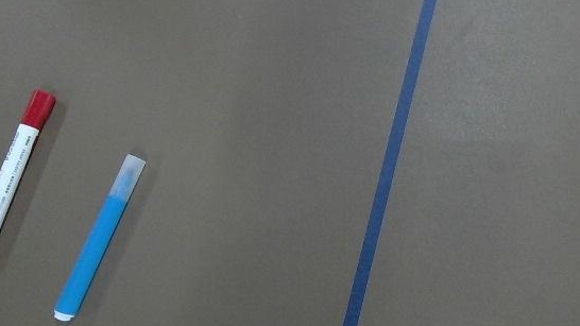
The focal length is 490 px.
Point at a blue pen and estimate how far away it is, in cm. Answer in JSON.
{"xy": [85, 269], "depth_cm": 37.0}
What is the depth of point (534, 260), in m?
0.35
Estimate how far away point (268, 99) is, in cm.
39.6
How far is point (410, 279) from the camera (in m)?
0.36
